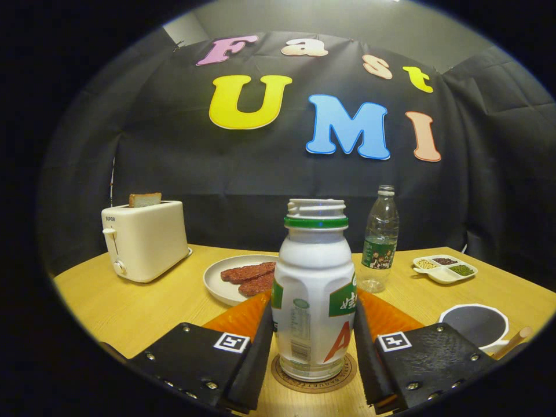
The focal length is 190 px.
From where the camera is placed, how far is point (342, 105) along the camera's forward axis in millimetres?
622

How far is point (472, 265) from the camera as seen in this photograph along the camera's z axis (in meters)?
0.30

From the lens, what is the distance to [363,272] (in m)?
0.32

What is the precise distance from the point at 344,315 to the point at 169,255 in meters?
0.41

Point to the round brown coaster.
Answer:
[316,387]

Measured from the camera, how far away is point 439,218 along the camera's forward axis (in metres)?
0.65

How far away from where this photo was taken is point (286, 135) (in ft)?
2.08

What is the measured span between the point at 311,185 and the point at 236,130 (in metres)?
0.36

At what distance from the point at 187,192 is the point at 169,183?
0.10 meters

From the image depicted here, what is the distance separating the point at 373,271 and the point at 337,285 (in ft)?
0.88

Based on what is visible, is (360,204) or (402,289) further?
(360,204)

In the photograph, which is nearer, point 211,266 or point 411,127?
point 211,266

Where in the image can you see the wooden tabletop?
(132, 307)

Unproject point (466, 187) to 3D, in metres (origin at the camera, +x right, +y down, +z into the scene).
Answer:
(0.954, -0.146, 0.614)

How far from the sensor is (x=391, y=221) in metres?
0.29

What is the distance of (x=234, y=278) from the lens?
30.4 cm

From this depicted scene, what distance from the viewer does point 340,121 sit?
0.63m

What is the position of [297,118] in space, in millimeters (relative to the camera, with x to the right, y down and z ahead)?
(57, -381, 628)

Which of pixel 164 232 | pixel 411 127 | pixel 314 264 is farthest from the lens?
pixel 411 127
